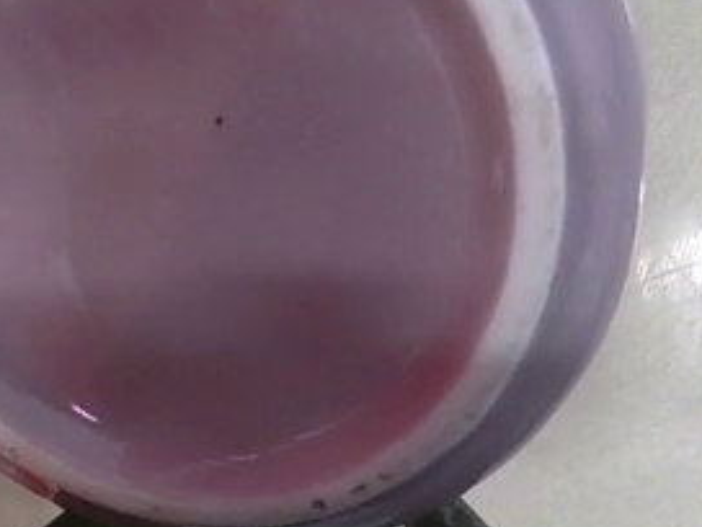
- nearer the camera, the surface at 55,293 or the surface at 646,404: the surface at 55,293
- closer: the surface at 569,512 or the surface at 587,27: the surface at 587,27
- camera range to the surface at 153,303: 3.9 in
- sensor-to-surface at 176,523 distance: 4.0 in
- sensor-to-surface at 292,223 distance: 3.7 in
